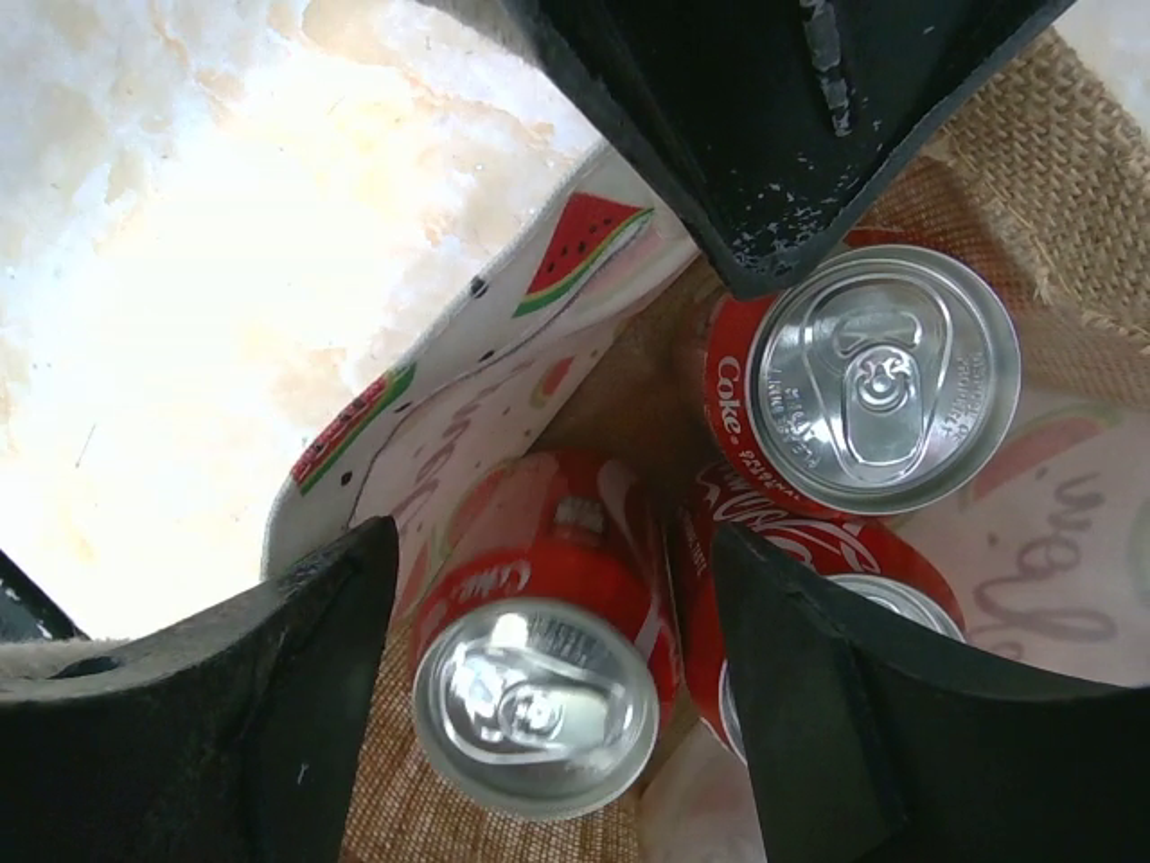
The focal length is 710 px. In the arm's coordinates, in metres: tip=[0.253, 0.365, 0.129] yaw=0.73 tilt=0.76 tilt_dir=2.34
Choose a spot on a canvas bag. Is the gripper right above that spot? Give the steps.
Canvas bag: at (1028, 187)
Going straight down, the gripper lands at: (557, 533)
Gap right in the image ≈ 0.077 m
Gap up in the image ≈ 0.065 m
Image right, in the arm's axes = (cos(yaw), sin(yaw)) = (cos(0.73), sin(0.73)) = (0.745, 0.667)
Image up, in the arm's axes = (-sin(yaw), cos(yaw)) = (-0.667, 0.745)
Move = gap right × image right + gap up × image up = 0.077 × (0.745, 0.667) + 0.065 × (-0.667, 0.745) = (0.014, 0.100) m
Target = tip + move = (0.253, 0.365) + (0.014, 0.100) = (0.267, 0.465) m
Distance to move = √(0.014² + 0.100²) = 0.101 m
Lined up (within 0.02 m)? 0.101 ≥ 0.02, so no
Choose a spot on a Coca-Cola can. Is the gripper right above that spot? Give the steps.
Coca-Cola can: at (859, 556)
Going straight down, the gripper lands at: (557, 533)
Gap right in the image ≈ 0.063 m
Gap up in the image ≈ -0.004 m
Image right, in the arm's axes = (cos(yaw), sin(yaw)) = (cos(0.73), sin(0.73)) = (0.745, 0.667)
Image up, in the arm's axes = (-sin(yaw), cos(yaw)) = (-0.667, 0.745)
Move = gap right × image right + gap up × image up = 0.063 × (0.745, 0.667) + (-0.004) × (-0.667, 0.745) = (0.050, 0.039) m
Target = tip + move = (0.253, 0.365) + (0.050, 0.039) = (0.303, 0.404) m
Distance to move = √(0.050² + 0.039²) = 0.063 m
Lined up (within 0.02 m)? 0.063 ≥ 0.02, so no
